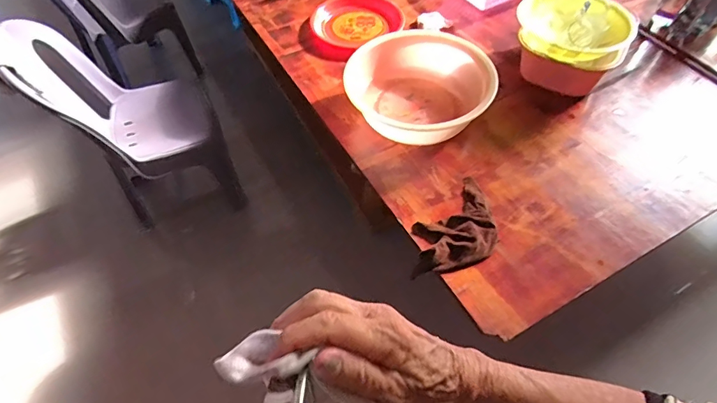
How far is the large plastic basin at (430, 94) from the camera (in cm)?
105.1
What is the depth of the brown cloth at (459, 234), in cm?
89.6
